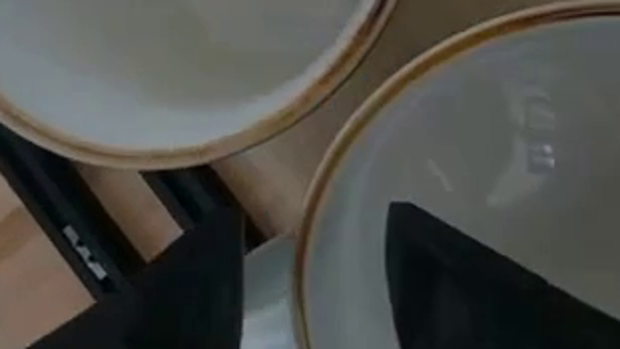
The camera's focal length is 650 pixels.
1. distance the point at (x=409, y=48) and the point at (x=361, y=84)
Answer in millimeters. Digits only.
20
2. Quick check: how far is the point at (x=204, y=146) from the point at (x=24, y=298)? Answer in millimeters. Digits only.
244
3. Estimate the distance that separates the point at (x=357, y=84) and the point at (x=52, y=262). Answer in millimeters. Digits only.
178
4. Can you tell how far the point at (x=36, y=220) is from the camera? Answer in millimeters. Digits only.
291
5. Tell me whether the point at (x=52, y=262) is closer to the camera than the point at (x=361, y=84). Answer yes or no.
no
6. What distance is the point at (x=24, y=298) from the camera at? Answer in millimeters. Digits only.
310
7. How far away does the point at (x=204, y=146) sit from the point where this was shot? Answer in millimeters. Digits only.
109
